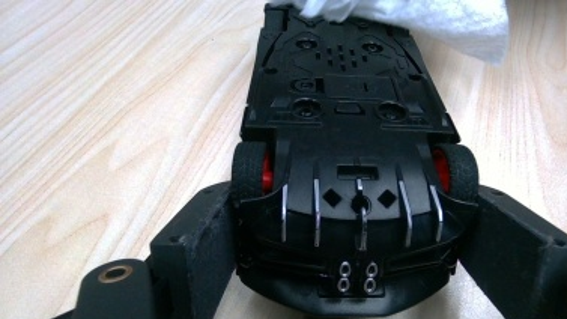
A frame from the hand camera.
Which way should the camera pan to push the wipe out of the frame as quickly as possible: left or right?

Left

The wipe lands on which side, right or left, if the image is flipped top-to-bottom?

Right

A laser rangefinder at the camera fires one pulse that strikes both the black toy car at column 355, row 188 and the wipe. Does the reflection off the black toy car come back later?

No

